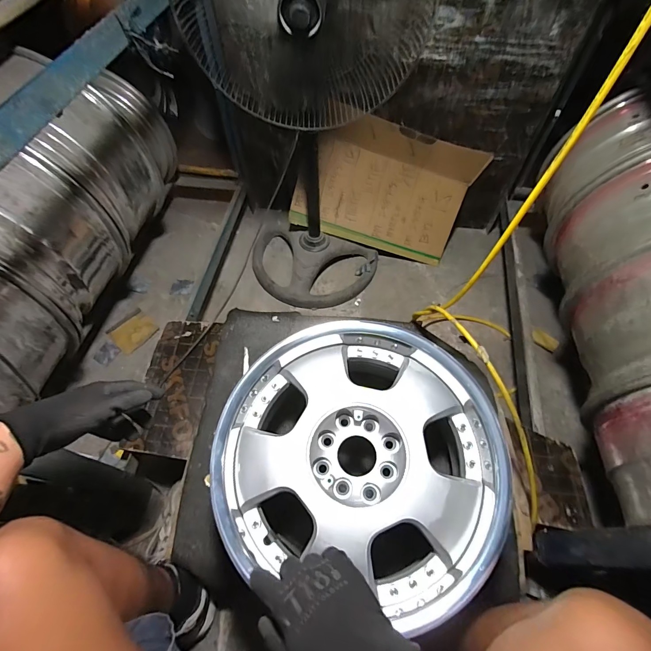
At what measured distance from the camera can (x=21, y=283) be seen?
637 millimetres

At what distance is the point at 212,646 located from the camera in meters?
0.679

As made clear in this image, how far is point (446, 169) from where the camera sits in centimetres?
108.0

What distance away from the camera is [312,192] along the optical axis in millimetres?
996

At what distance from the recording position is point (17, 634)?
305 mm

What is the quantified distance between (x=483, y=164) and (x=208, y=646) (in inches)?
53.36

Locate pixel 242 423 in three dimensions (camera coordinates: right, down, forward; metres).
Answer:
(-0.131, 0.154, 0.560)

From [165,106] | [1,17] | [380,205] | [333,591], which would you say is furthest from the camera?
[165,106]

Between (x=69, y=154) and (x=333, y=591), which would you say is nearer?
(x=333, y=591)

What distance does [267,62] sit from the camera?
0.883 metres

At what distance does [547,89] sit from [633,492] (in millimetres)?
908

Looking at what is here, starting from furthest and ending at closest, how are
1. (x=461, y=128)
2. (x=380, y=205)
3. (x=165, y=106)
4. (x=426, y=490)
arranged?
(x=165, y=106), (x=380, y=205), (x=461, y=128), (x=426, y=490)

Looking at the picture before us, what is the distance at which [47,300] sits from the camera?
67.7cm

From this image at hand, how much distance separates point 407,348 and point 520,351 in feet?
1.301

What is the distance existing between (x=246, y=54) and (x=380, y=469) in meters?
1.017

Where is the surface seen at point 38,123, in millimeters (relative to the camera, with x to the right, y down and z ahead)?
(-357, -252, 441)

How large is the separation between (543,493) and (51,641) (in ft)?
2.404

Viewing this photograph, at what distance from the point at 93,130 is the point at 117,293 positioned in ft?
1.600

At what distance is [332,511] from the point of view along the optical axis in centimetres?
48.1

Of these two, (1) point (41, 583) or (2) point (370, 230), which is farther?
(2) point (370, 230)

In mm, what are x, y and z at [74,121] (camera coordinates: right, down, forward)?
(-547, -444, 771)

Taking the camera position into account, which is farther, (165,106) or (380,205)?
(165,106)

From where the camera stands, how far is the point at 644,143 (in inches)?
27.61
